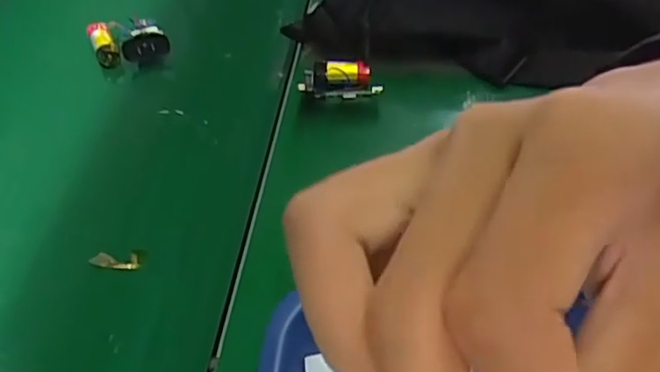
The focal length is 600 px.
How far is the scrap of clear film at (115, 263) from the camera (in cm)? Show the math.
Edge pixels: (88, 261), (139, 261)
Physical size ~ 2.8 cm
Size in the image = 139 - 88 = 51 px
Depth = focal length * physical size / size in the image = 600 * 2.8 / 51 = 32.9 cm
